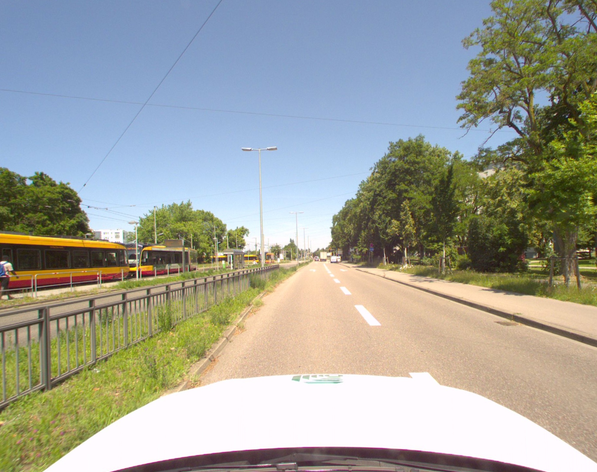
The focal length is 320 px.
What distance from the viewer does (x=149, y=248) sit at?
109ft

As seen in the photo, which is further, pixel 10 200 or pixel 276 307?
pixel 10 200

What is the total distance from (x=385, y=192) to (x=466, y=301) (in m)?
30.1

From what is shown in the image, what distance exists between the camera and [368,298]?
448 inches

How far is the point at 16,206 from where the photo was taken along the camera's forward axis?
50560mm

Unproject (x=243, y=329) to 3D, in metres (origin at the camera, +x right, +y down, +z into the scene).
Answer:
(-1.14, 1.97, 6.69)

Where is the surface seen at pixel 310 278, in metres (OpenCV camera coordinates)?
(0.87, 2.99, 21.97)

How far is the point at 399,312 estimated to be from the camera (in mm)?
8354

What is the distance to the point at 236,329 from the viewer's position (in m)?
6.60

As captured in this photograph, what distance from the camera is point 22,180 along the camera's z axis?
47.5 meters

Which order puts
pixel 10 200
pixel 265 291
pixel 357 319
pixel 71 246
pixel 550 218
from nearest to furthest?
pixel 357 319 → pixel 550 218 → pixel 265 291 → pixel 71 246 → pixel 10 200

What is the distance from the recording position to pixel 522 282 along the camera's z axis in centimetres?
1095

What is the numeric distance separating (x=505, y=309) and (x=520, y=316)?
816 millimetres

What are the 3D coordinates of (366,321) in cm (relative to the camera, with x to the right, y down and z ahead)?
(158, 197, 713)

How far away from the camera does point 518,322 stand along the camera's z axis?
687 centimetres

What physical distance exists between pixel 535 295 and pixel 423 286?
462cm

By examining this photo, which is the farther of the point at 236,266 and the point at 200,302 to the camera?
the point at 236,266

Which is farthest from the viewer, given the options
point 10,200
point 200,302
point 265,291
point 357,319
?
point 10,200

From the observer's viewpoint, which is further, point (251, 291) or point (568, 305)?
point (251, 291)

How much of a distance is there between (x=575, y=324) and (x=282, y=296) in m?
8.85

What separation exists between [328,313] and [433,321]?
2.64 m

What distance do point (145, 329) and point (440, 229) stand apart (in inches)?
735

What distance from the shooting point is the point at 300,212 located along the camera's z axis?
50589mm
